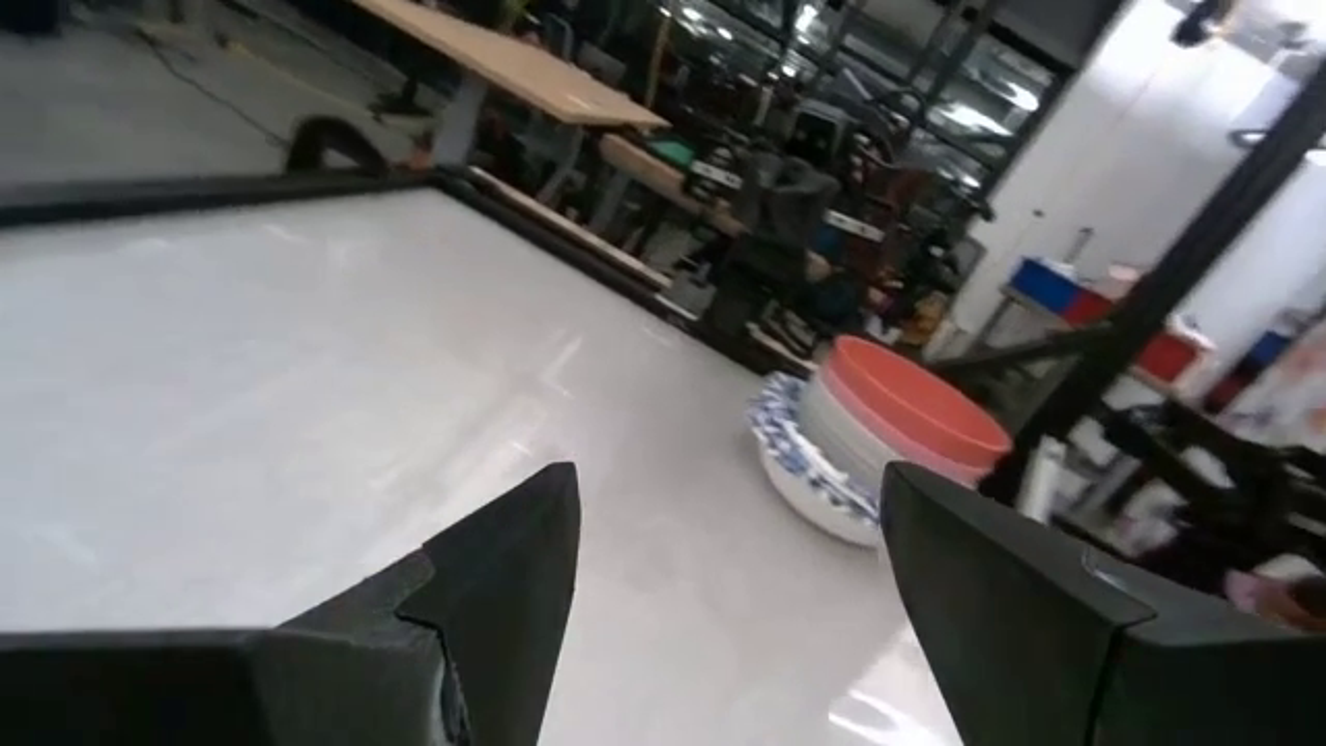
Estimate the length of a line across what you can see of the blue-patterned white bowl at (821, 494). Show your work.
Physical size ≈ 13.4 cm
Edges: (762, 391), (854, 541)
Apparent size = √((854 - 762)² + (541 - 391)²) = 176 px
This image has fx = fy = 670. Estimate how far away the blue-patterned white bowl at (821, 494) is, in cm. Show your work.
Distance from the camera = focal length × physical size / apparent size = 670 × 13.4 / 176 = 51.0 cm
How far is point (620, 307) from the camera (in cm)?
72.5
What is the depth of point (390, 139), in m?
3.231
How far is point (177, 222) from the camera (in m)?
0.425
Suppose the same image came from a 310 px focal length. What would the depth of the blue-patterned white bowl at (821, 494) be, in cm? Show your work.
Distance from the camera = focal length × physical size / apparent size = 310 × 13.4 / 176 = 23.6 cm
